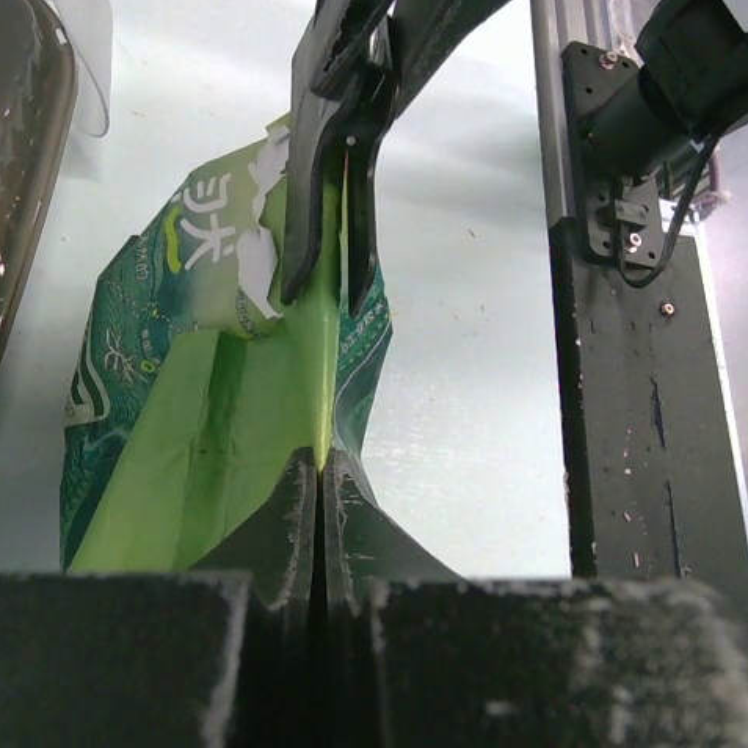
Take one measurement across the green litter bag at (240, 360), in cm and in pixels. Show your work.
Real size ~ 12.1 cm
Endpoints: (89, 322), (371, 394)
Size in pixels = sqrt((371 - 89)**2 + (394 - 322)**2) = 291 px
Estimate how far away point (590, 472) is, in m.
0.390
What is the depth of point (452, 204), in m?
0.424
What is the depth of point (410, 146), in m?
0.429
